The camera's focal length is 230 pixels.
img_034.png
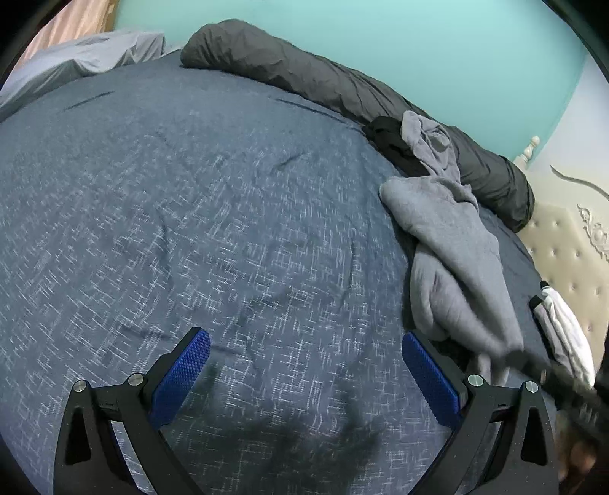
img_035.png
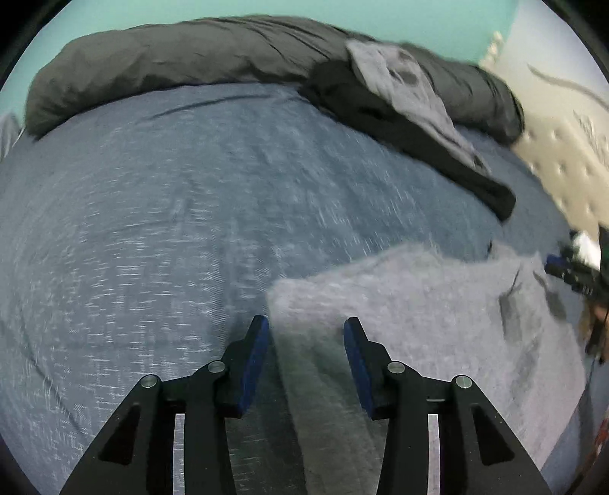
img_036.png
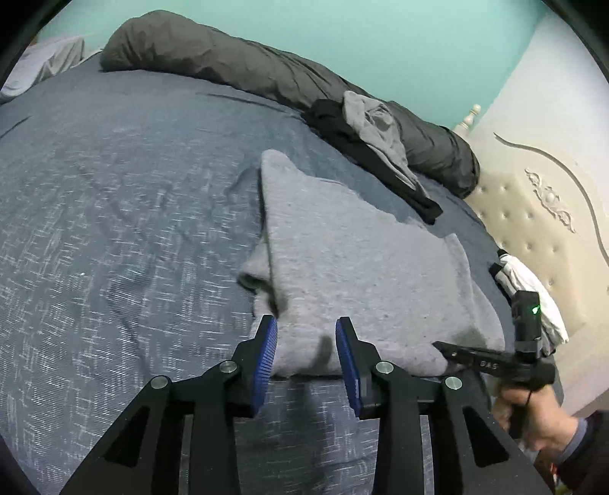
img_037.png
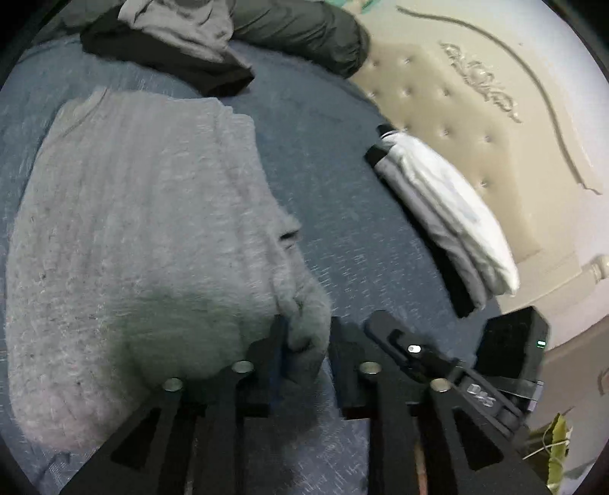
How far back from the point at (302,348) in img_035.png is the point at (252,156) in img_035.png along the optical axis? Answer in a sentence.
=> My estimate is 116 mm.
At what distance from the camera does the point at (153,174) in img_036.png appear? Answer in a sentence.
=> The camera is 219 mm from the point at (153,174) in img_036.png.
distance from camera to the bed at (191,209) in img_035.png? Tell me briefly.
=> About 202 mm from the camera.
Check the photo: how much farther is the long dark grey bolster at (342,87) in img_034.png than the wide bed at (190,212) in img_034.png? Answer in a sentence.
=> I'd say 466 mm.
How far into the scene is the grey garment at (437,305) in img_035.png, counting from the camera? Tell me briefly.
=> 179 mm or so.
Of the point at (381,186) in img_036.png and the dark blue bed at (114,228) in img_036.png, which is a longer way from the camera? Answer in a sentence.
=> The point at (381,186) in img_036.png is further away.
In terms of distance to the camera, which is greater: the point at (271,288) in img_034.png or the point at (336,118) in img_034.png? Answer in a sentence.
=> I think the point at (336,118) in img_034.png.
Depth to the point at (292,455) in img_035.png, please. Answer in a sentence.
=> It's about 111 mm away.
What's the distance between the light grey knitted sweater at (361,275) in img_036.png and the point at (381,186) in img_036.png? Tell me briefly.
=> Estimated: 401 mm.
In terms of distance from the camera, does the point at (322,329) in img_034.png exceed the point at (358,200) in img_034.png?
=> No.
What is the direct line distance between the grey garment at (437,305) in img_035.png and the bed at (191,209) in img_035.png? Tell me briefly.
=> Roughly 244 mm in a straight line.
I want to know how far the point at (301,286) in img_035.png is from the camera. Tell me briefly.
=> Looks like 174 mm.
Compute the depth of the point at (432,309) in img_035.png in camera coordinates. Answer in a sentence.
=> It's 175 mm away.
